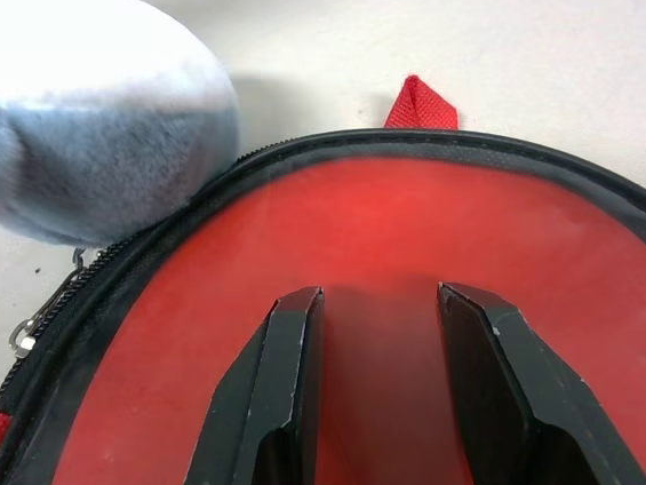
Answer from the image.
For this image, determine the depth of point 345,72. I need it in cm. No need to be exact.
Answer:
18
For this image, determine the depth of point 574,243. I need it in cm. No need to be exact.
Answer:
11
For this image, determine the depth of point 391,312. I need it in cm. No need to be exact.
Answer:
10
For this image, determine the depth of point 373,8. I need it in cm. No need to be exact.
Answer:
20
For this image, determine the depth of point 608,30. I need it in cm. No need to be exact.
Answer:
17
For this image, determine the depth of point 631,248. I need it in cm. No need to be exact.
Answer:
11
